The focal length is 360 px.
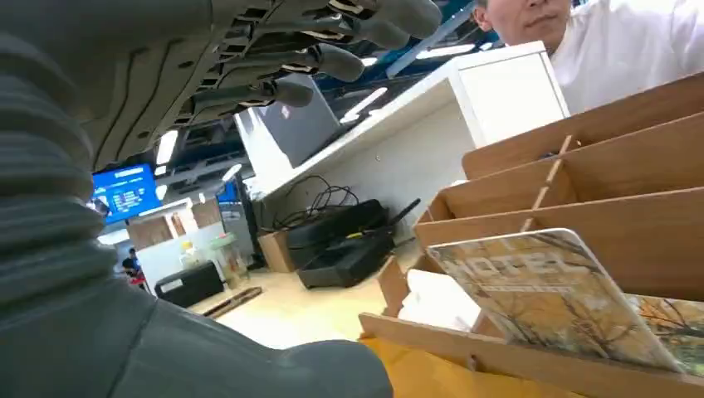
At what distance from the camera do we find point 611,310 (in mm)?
90

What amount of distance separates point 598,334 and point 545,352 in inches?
0.93

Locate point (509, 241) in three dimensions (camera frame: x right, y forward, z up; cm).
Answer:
(3.9, 9.4, -1.0)

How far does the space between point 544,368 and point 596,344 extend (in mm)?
25

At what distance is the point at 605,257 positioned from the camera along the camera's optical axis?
16.3 cm

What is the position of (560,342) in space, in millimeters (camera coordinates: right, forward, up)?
(65, 115, -45)

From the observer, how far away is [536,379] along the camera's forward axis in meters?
0.127

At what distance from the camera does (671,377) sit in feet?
0.297

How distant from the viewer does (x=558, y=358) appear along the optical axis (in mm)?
116

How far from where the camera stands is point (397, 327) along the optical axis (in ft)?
0.645

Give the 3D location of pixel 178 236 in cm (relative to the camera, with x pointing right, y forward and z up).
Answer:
(-59.6, 116.0, -10.2)

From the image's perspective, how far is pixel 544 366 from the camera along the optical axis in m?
0.122

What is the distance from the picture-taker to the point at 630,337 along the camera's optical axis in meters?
0.093

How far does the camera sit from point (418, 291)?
24.3 centimetres
